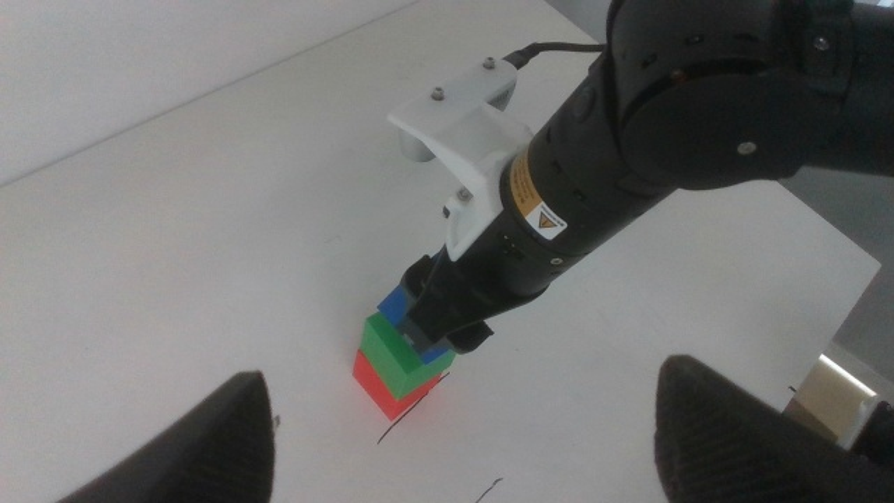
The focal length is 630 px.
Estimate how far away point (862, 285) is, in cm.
67.0
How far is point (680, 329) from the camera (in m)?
0.60
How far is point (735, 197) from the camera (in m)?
0.71
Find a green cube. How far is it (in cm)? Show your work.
Position in the image: (398, 365)
Edge pixels: (362, 342), (429, 378)
Span in the image = √((429 - 362)² + (378 - 342)²) = 76 px
True span ≈ 5.5 cm
Distance = focal length · true span / span in the image = 630 · 5.5 / 76 = 45.6 cm
